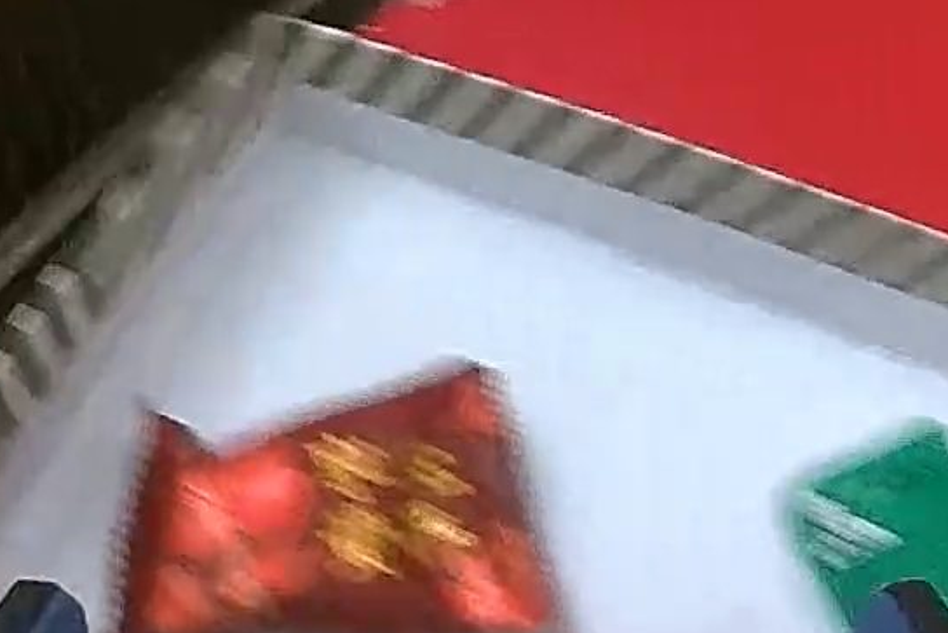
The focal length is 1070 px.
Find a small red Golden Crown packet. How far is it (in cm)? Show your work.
Position in the image: (377, 517)
Edge pixels: (125, 534), (525, 498)
Size in pixels = sqrt((525 - 125)^2 + (534 - 498)^2) = 402 px
Real size: about 7.1 cm
Distance = focal length * real size / size in pixels = 1070 * 7.1 / 402 = 18.9 cm
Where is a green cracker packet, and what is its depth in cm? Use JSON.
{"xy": [891, 517], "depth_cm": 18.4}
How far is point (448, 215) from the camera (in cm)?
24.3
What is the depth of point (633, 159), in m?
0.220
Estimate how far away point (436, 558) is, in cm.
18.1
